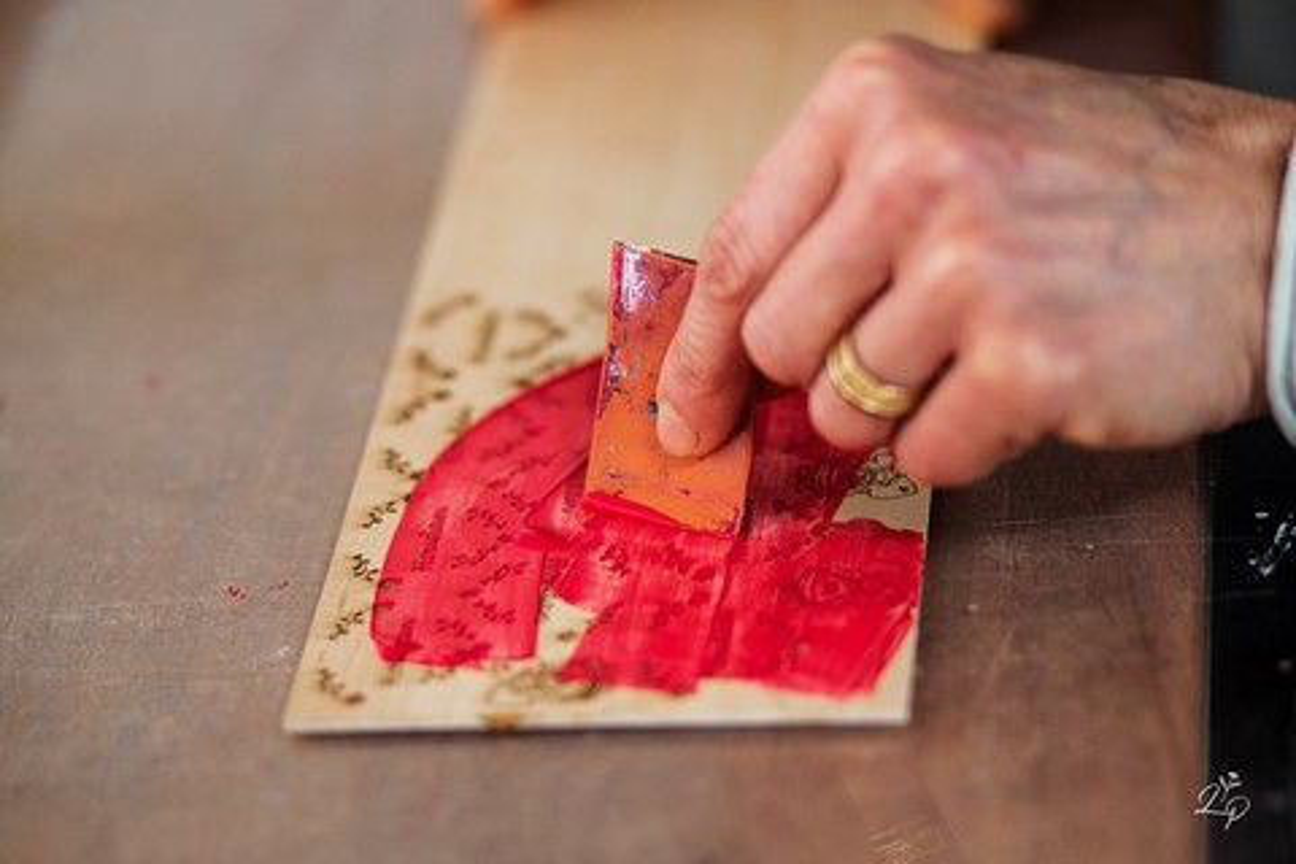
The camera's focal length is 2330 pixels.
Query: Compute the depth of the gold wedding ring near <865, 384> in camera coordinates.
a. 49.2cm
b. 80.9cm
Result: a
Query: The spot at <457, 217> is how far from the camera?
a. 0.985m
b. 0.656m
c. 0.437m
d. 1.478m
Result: b
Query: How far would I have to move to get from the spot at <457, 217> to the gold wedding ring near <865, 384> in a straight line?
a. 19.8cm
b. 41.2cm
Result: a
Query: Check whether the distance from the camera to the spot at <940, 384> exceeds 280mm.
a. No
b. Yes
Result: b
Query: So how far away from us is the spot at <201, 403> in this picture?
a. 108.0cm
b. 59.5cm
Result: b
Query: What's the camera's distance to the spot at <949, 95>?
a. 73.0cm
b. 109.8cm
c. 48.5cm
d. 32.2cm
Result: c
